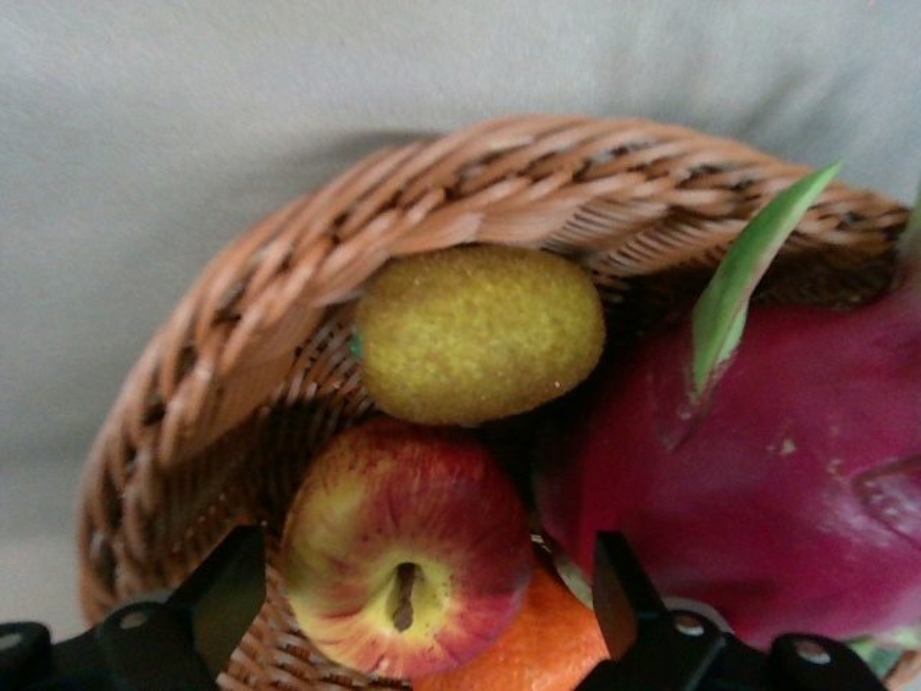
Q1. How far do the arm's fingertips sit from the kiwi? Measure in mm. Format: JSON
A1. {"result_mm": 77}

